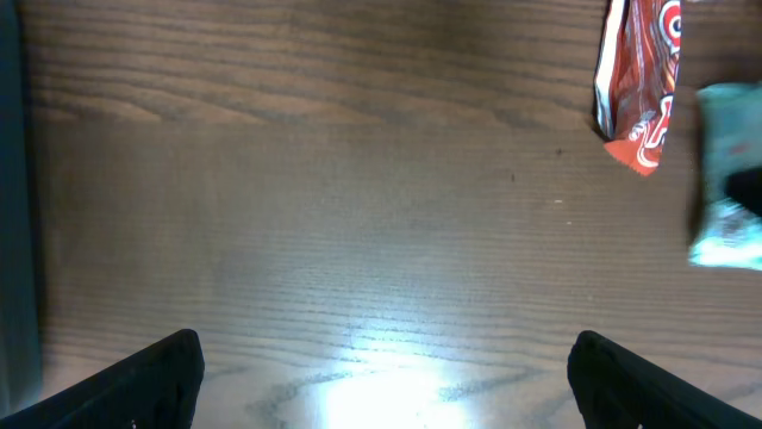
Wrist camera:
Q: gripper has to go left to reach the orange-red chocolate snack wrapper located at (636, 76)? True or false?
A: False.
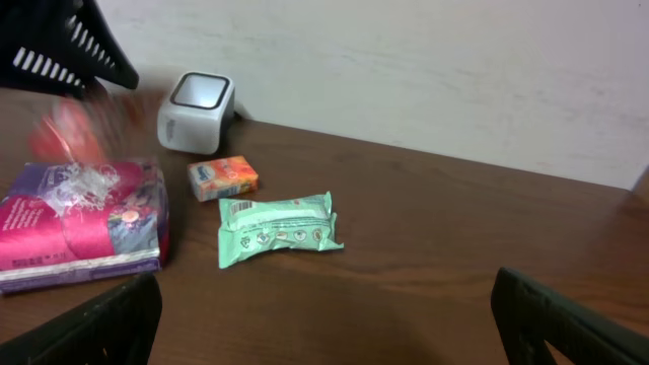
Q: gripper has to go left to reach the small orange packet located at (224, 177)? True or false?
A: True.
